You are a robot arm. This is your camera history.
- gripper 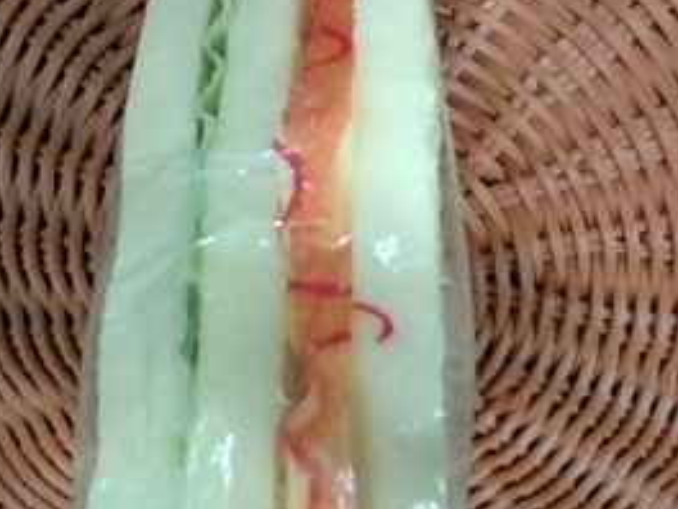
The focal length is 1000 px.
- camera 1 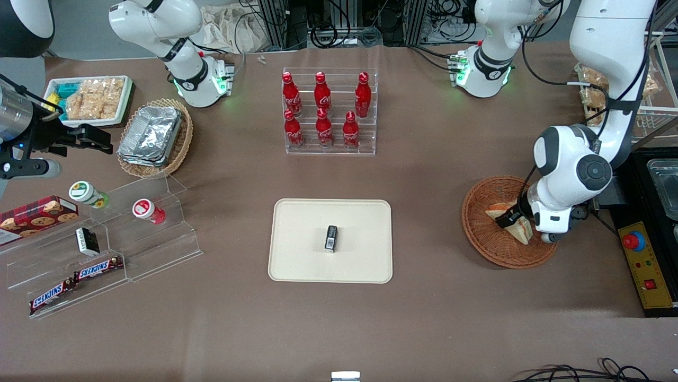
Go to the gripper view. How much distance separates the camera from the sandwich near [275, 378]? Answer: The depth is 134 mm.
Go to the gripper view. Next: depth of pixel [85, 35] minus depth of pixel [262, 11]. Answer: About 52 mm.
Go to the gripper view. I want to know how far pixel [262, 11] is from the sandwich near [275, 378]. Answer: I'd say 61 mm.
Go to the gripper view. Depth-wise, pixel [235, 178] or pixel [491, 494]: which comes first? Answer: Pixel [235, 178], it seems.
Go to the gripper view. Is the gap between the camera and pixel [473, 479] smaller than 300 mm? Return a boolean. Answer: True
